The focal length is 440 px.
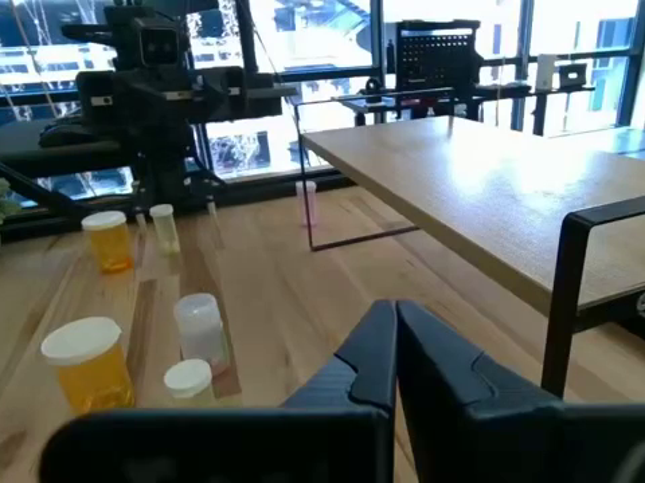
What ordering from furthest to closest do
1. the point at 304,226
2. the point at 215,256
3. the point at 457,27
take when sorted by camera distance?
the point at 457,27
the point at 304,226
the point at 215,256

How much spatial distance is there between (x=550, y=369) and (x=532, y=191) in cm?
13.6

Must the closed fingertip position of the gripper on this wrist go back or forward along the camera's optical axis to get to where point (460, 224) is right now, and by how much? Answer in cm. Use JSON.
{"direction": "forward", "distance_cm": 11.2}

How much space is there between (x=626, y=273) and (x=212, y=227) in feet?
1.872

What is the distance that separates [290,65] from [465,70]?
163.1 centimetres

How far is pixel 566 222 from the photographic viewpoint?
13.9 centimetres

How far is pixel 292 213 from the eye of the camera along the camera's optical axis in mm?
685

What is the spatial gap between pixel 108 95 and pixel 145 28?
0.096 metres

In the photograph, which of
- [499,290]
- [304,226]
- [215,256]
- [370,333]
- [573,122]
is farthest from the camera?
[573,122]

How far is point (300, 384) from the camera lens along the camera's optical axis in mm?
336

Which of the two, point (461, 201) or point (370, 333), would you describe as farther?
point (461, 201)

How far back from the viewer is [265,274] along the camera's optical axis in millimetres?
508

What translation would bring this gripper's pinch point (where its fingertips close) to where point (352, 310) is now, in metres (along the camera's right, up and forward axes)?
(0.011, -0.049, 0.315)

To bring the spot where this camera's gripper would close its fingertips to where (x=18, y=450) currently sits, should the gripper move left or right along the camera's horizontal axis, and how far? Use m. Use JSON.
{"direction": "left", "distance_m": 0.222}

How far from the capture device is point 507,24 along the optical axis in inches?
144.54

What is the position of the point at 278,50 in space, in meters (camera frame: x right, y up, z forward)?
(-0.353, 1.583, 3.626)

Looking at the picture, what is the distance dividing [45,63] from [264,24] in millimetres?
1584

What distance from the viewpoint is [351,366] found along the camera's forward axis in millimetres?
69

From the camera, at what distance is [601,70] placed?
382.7cm

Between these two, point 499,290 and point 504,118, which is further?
point 504,118

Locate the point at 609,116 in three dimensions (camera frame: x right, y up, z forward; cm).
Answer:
(280.4, 123.0, 399.8)

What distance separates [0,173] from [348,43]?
3.442 m

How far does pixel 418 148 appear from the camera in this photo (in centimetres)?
39.2

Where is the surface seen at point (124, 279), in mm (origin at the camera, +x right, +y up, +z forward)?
(-229, -45, 525)

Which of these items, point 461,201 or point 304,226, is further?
point 304,226

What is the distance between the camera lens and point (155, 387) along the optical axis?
349 mm

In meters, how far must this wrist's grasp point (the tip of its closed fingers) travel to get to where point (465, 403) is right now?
0.051
